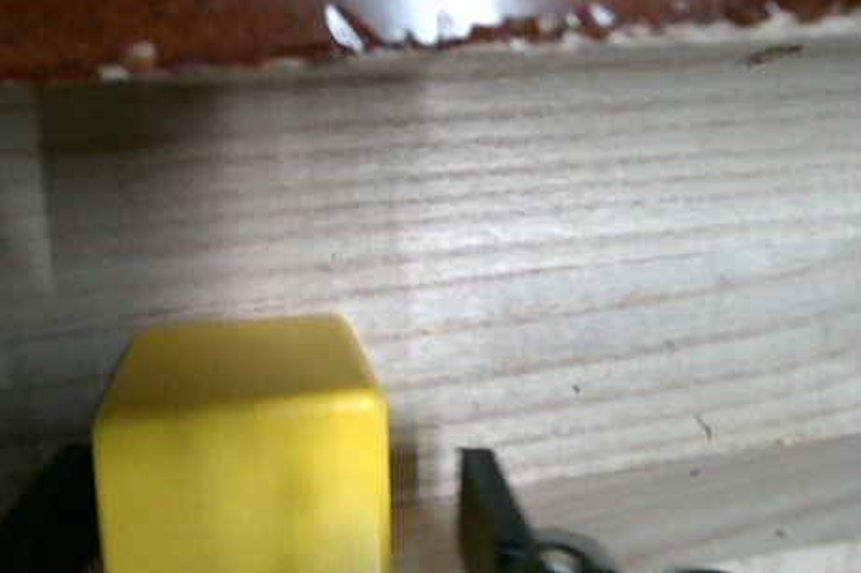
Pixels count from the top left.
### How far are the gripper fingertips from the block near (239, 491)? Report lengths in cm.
~4.3 cm.

